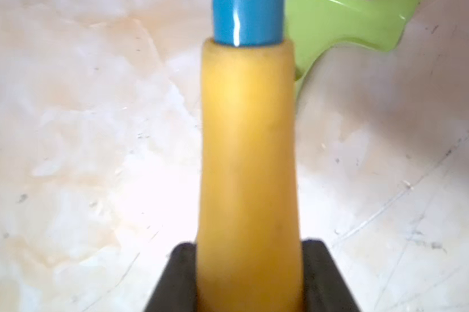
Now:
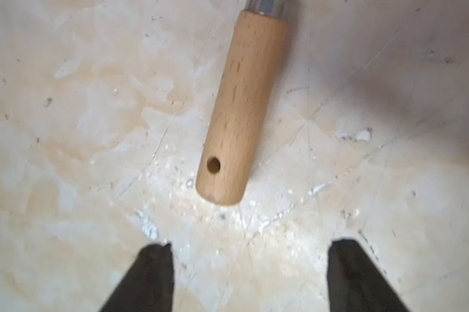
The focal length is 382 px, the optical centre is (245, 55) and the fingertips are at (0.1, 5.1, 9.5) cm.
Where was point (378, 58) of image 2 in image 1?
[363, 228]
